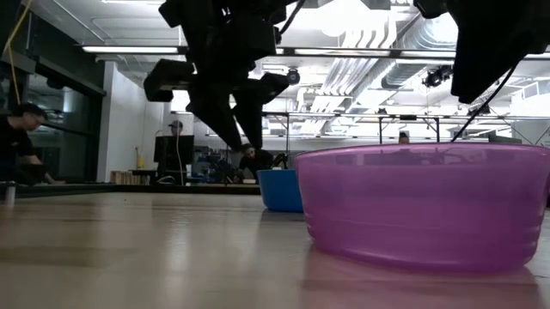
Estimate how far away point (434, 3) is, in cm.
29.5
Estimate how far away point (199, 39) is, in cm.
32.7
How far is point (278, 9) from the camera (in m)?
0.358
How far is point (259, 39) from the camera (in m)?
0.288
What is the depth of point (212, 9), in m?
0.339
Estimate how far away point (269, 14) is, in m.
0.360
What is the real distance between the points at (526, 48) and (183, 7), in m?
0.361
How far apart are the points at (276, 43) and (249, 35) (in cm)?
5.1
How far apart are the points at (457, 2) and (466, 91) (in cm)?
7.6
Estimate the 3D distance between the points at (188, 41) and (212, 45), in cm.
5.4
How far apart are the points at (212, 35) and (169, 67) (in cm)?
8.1
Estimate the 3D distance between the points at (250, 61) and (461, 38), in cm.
21.5
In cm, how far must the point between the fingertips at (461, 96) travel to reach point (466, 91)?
1.7
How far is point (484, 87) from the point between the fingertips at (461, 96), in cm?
2.4
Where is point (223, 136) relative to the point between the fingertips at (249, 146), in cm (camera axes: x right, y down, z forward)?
-3.0, -1.2, -0.6
